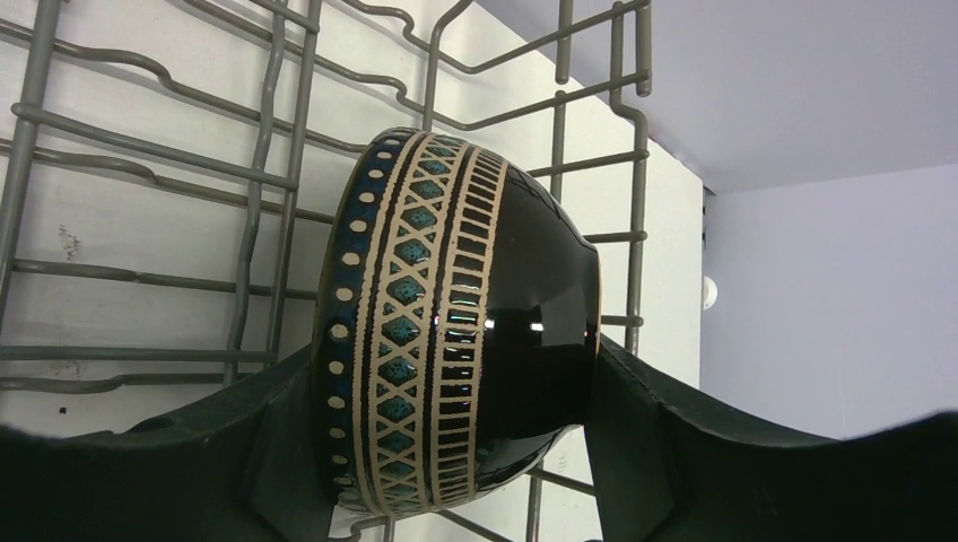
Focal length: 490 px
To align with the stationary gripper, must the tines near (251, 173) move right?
yes

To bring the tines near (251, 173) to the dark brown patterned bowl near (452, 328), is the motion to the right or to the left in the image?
right

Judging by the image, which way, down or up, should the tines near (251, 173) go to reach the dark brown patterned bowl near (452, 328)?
down

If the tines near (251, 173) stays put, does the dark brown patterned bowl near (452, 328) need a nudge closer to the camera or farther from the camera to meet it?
farther

